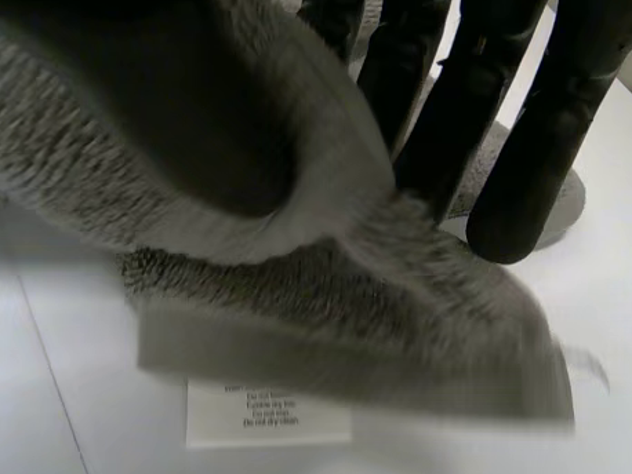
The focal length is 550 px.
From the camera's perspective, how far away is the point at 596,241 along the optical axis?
1.133ft

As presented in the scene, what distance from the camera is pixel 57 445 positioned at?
0.189 meters

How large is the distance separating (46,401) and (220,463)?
2.61 inches

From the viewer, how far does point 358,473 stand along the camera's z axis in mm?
212

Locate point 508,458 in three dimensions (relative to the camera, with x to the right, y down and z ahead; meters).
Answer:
(0.086, 0.099, 0.236)

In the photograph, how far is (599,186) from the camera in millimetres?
382

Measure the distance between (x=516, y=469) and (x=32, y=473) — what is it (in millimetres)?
193

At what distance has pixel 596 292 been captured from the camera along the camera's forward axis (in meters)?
0.317

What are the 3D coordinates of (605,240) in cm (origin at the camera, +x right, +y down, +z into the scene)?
(19.1, 0.2, 34.9)

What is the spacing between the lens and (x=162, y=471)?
19.2 centimetres

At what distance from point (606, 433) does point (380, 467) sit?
12.8cm

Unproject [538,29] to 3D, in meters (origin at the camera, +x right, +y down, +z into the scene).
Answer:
(0.210, -0.196, 0.505)

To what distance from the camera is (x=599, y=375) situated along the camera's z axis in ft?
0.922

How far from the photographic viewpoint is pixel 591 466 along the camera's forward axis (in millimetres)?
248

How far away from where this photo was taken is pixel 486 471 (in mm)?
229
